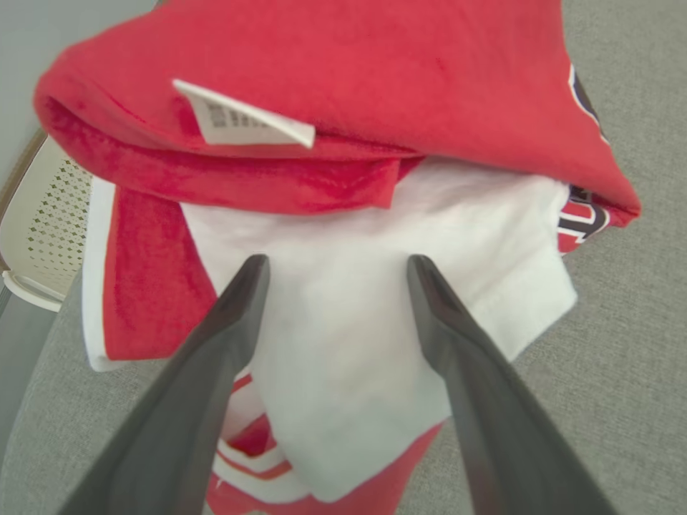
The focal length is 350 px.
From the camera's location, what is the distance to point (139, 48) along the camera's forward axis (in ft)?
0.25

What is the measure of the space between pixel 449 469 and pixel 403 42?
0.548ft

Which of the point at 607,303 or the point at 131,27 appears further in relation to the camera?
the point at 607,303

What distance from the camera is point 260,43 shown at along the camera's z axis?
0.260 ft

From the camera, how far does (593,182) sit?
13.6 centimetres

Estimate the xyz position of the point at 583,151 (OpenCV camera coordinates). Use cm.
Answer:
(9.0, -4.0, 13.3)

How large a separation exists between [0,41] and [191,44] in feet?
1.48

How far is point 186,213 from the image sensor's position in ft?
0.39

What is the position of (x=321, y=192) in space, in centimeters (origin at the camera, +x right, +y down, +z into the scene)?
(-0.6, -1.9, 10.4)

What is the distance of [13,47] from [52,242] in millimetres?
237

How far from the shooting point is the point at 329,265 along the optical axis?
0.366 ft

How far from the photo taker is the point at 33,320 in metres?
0.44

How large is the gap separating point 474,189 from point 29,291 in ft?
1.51

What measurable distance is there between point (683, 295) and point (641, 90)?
117mm

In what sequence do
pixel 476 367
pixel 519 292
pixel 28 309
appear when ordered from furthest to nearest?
pixel 28 309, pixel 519 292, pixel 476 367

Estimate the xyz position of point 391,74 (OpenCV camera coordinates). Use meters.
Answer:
(0.012, -0.046, 0.088)

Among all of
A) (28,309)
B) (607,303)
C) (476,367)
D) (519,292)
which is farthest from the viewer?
(28,309)

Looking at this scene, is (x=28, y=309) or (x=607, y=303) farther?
(x=28, y=309)

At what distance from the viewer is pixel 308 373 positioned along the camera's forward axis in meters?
0.11

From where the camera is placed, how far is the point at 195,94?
0.07 m

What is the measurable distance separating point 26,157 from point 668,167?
0.60 metres

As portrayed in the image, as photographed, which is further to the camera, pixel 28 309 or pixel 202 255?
pixel 28 309

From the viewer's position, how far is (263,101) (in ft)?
0.26
